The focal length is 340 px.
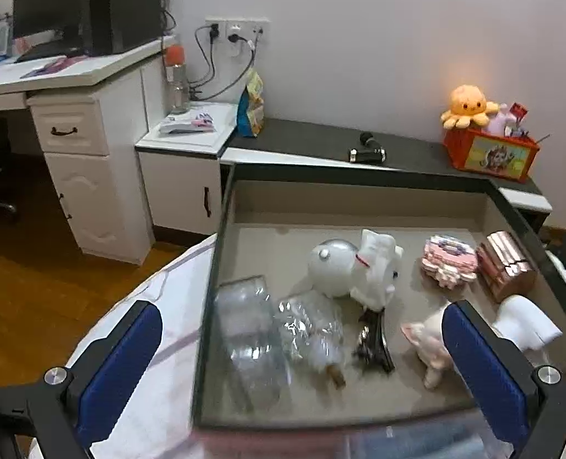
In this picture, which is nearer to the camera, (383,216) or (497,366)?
(497,366)

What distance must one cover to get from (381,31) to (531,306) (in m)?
1.12

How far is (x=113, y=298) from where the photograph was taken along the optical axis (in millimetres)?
1082

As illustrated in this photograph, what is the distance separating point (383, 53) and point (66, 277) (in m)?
1.45

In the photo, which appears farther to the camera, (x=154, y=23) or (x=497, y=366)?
(x=154, y=23)

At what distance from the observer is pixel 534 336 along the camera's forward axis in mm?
180

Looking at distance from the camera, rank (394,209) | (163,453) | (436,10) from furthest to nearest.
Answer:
(436,10) > (394,209) > (163,453)

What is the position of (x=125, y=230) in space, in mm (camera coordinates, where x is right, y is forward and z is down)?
(-545, 1089, 10)

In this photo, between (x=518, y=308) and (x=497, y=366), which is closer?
(x=497, y=366)

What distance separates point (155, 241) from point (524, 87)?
1.61 m

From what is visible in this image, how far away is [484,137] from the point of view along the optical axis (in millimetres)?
983

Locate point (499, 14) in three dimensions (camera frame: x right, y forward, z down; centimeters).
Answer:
(78.5, 86.2, -77.1)

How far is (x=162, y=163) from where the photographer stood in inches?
41.56

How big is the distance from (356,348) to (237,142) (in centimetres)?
98.9

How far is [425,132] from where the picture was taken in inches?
48.11

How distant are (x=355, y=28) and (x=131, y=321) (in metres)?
1.22

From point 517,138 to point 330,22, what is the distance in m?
0.81

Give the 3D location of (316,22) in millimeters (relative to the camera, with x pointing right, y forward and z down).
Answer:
(112, 1030, -725)

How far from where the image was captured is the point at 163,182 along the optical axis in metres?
1.11

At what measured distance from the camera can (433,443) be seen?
0.426 feet

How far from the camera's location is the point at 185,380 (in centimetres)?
20.6

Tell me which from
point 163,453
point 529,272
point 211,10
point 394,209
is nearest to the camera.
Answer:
point 163,453

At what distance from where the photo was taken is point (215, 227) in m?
1.21
